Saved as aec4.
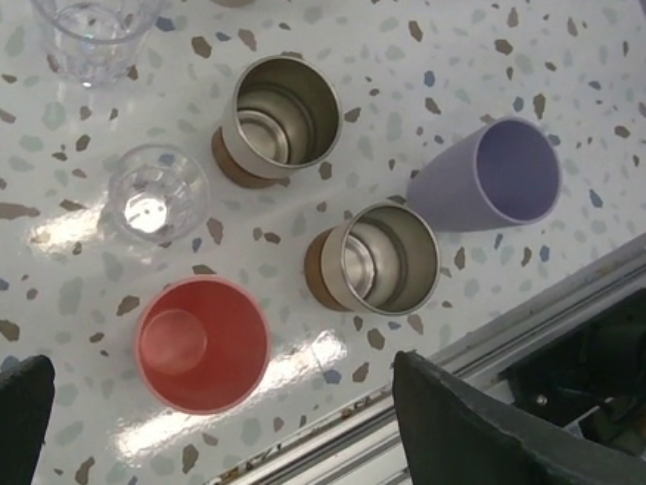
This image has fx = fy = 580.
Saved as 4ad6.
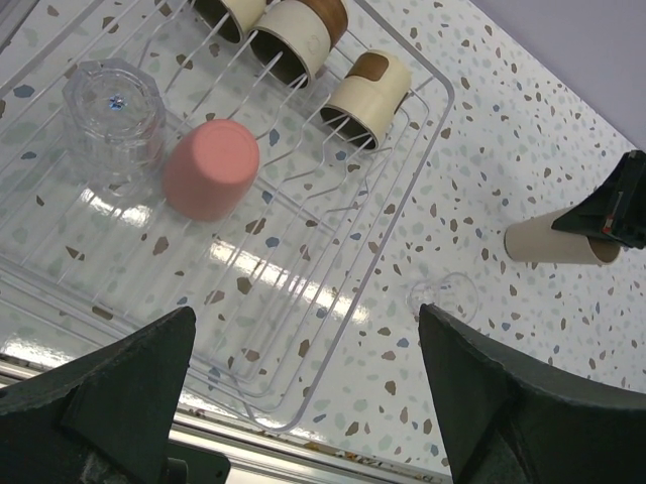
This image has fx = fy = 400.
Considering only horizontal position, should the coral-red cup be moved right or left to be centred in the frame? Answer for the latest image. Right.
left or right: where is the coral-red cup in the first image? Left.
